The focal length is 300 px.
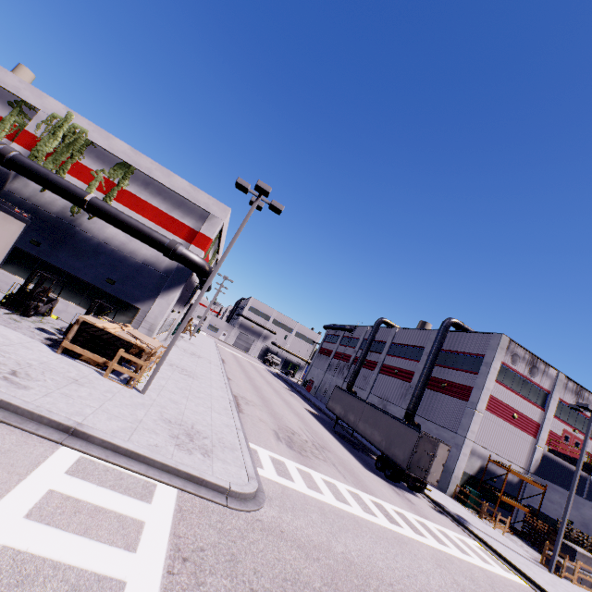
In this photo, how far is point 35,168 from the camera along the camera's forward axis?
16.0 meters

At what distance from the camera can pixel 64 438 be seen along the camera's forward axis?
7016mm

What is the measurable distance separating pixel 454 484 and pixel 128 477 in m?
27.4

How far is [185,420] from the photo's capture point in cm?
1139

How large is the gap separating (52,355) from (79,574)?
901cm

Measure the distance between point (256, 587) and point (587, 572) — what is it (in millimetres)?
24802

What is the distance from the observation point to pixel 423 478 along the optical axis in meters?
19.2

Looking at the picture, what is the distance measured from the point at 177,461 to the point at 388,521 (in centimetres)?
1010

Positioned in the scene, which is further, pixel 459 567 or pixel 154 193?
pixel 154 193

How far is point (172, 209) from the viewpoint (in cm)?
1922

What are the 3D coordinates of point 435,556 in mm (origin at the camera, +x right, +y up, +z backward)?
(5475, -10240, -11641)

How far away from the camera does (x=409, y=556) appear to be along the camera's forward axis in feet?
34.3

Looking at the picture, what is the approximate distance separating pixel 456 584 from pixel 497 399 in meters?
21.1

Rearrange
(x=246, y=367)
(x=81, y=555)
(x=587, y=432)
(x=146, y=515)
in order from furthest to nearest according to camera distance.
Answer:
(x=246, y=367), (x=587, y=432), (x=146, y=515), (x=81, y=555)

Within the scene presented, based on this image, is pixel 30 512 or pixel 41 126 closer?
pixel 30 512

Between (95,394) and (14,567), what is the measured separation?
6.28 m

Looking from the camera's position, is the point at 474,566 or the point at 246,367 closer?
the point at 474,566

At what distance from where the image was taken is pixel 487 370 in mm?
26781

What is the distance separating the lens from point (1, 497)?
16.0 feet

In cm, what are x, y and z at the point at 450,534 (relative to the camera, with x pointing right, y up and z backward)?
(806, -1246, -1548)

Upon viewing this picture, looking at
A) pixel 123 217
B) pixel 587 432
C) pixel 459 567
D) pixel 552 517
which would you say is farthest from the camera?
pixel 552 517

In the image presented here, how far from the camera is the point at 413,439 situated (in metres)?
20.2

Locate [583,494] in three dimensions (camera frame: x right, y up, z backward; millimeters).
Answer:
(28276, -19533, -29141)
